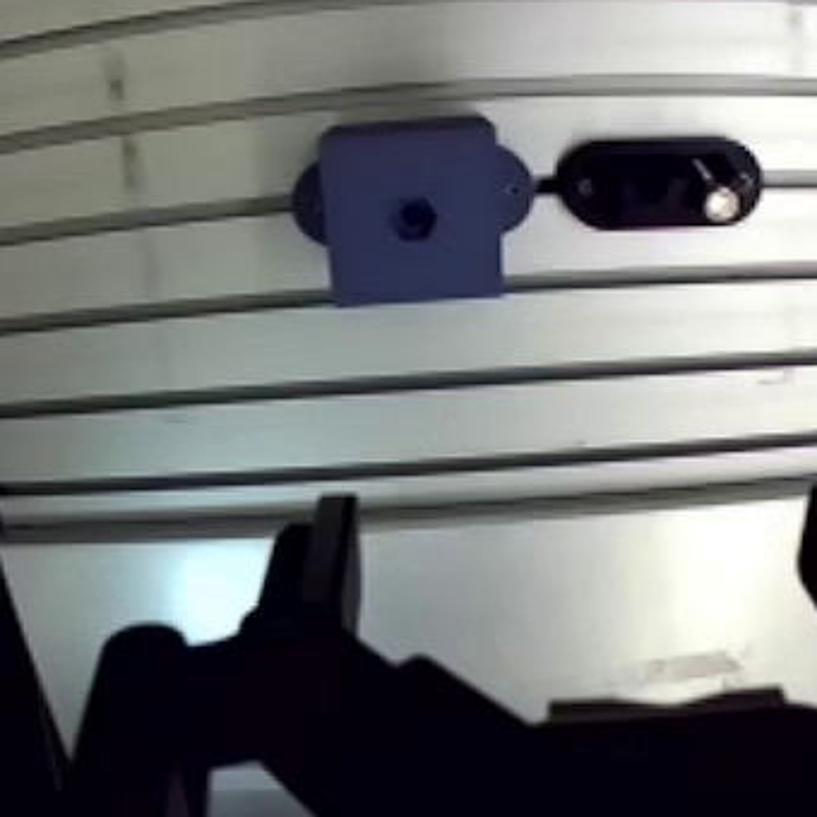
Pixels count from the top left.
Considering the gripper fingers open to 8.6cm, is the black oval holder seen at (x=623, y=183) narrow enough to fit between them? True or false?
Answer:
True.
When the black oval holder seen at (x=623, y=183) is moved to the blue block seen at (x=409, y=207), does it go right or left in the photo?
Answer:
Left.
